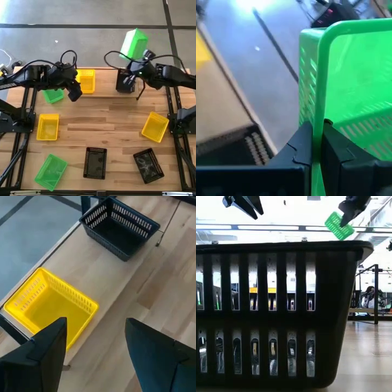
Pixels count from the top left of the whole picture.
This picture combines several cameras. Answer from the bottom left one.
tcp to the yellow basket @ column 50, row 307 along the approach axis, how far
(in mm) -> About 260 millimeters
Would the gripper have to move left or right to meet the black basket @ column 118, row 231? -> Right
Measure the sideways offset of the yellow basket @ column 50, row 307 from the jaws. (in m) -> 0.083 meters left
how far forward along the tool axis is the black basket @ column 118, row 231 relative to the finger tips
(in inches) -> About 16.0 inches
